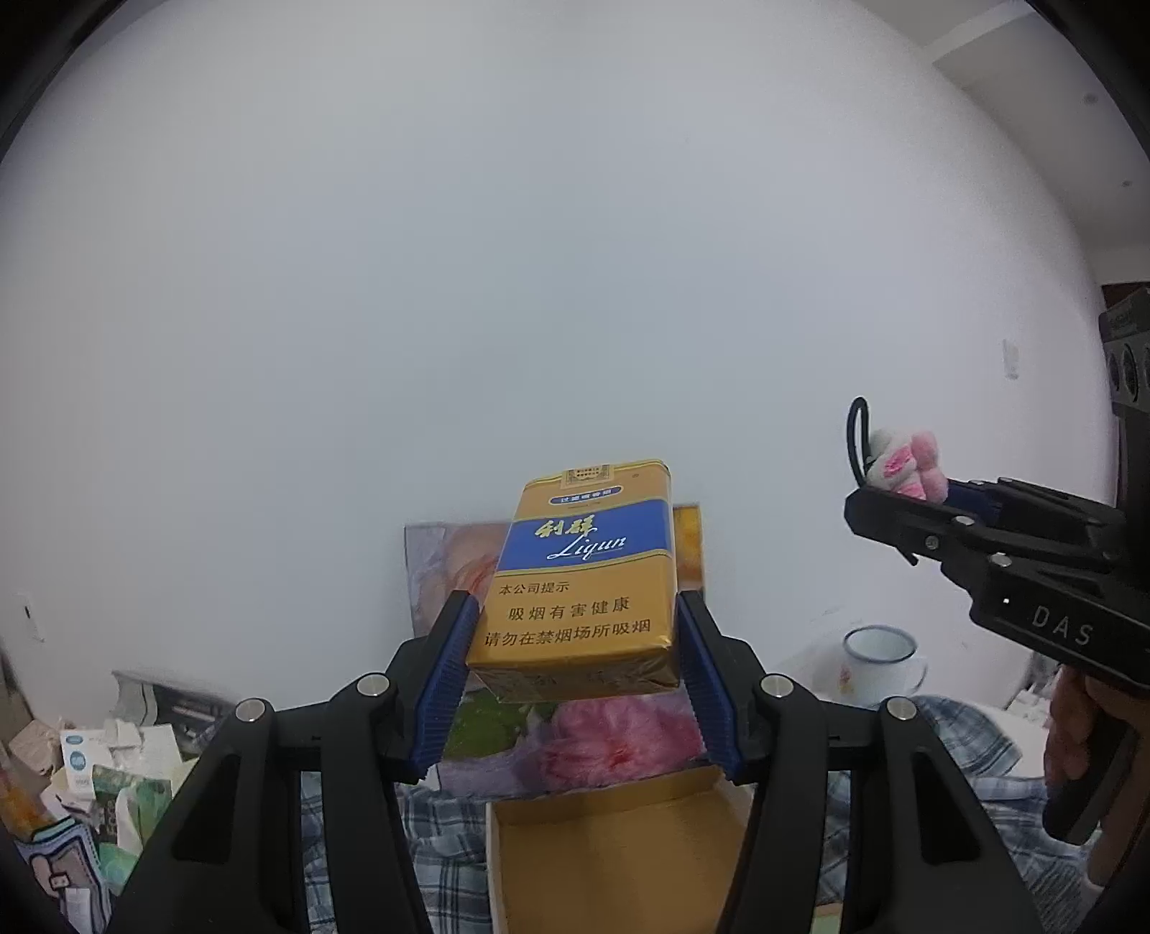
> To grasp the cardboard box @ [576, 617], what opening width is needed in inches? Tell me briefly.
Roughly 2.0 inches.
